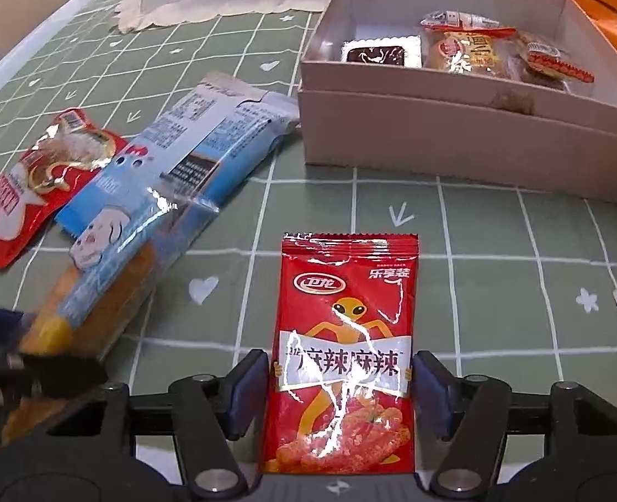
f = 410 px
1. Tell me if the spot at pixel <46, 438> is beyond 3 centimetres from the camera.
yes
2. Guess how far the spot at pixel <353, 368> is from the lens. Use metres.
About 0.141 metres from the camera.
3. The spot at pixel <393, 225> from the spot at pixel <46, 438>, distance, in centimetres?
approx 18.0 centimetres
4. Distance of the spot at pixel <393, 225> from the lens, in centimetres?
It's 20.6 centimetres away.
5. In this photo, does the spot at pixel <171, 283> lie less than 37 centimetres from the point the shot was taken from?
yes
